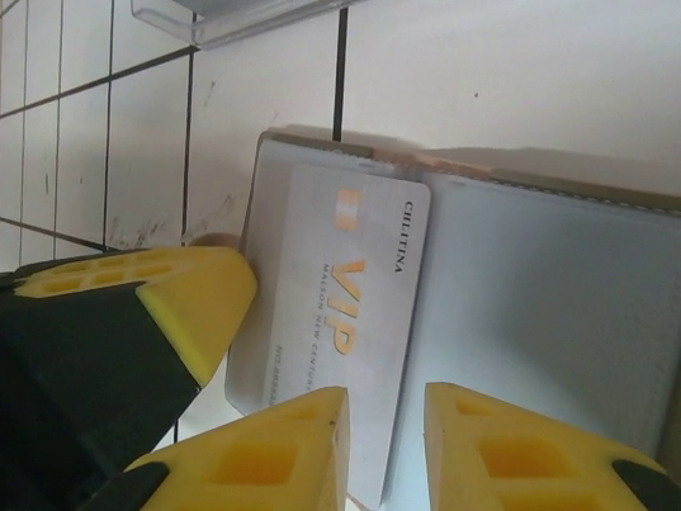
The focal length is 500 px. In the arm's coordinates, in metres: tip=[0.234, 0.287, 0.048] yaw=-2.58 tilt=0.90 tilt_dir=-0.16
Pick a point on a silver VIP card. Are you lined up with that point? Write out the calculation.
Silver VIP card: pixel (353, 246)
Where the gripper would land if lowered straight down: (470, 383)
Gap right in the picture ≈ -0.036 m
Gap up in the picture ≈ 0.032 m
Picture right, in the arm's axes = (cos(yaw), sin(yaw)) = (cos(-2.58), sin(-2.58)) = (-0.846, -0.533)
Picture up, in the arm's axes = (-sin(yaw), cos(yaw)) = (0.533, -0.846)
Move = gap right * picture right + gap up * picture up = -0.036 * (-0.846, -0.533) + 0.032 * (0.533, -0.846) = (0.048, -0.008) m
Goal = tip + move = (0.234, 0.287) + (0.048, -0.008) = (0.282, 0.279) m
Distance to move = sqrt(0.048^2 + (-0.008)^2) = 0.049 m
Lined up (within 0.02 m)? 0.049 >= 0.02, so no
